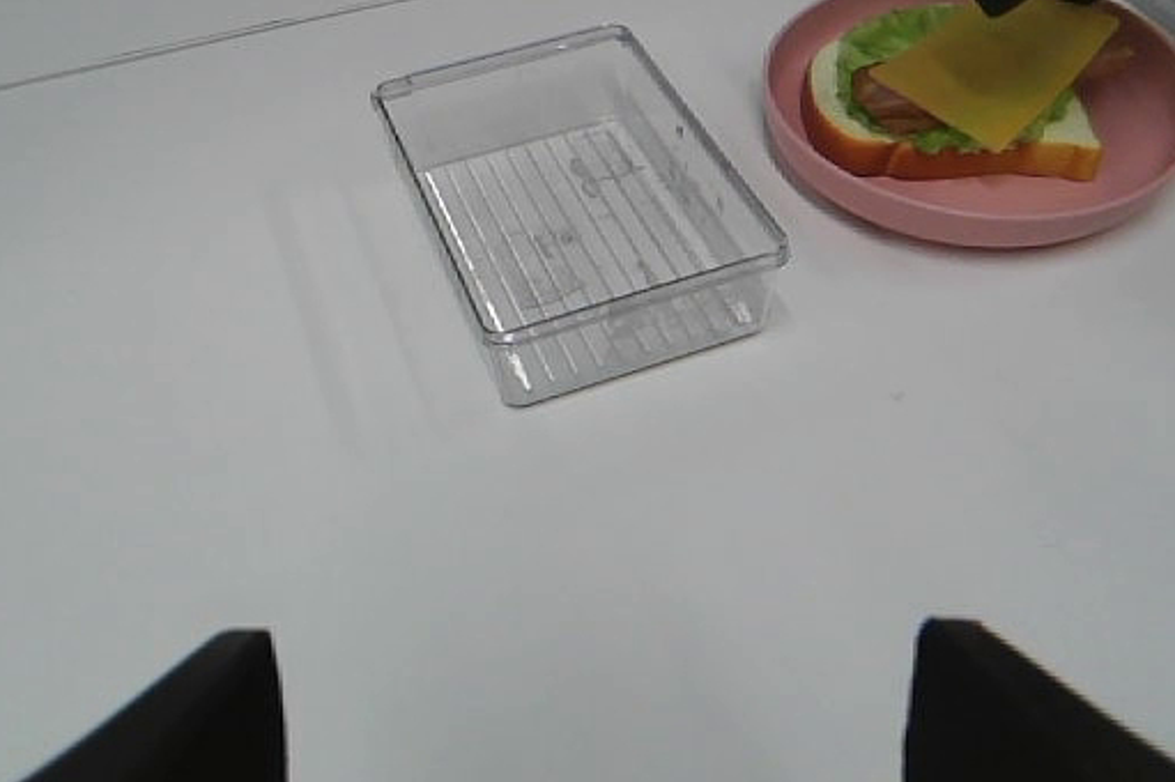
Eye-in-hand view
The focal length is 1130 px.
If the robot picked up the bread and carried it over to the lettuce, would it move up or down in the image?
[A] up
[B] down
Answer: A
Is the sandwich too wide to be grasped by fingers that can open only to 0.06 meters?
[A] No
[B] Yes
Answer: B
Tell me: right or left, which way does the lettuce have to move to be centred across the width of the photo?
[A] right
[B] left
Answer: B
